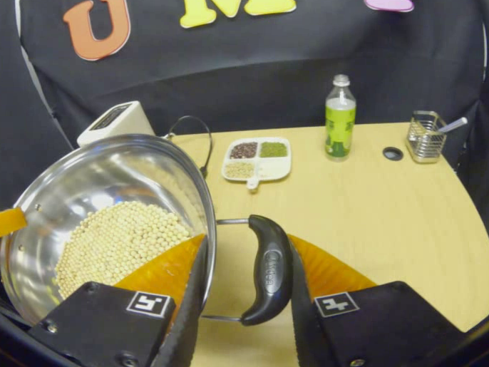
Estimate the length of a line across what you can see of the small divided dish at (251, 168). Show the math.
Actual size: about 16.0 cm
Edges: (223, 163), (290, 163)
Size in the image = 290 - 223 = 67 px
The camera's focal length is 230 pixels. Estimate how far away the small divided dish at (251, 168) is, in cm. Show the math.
Distance = focal length * actual size / size in the image = 230 * 16.0 / 67 = 54.9 cm
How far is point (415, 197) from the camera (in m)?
0.357
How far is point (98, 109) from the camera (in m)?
0.791
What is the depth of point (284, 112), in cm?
77.3
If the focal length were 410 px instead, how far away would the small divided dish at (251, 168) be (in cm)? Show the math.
Distance = focal length * actual size / size in the image = 410 * 16.0 / 67 = 97.9 cm
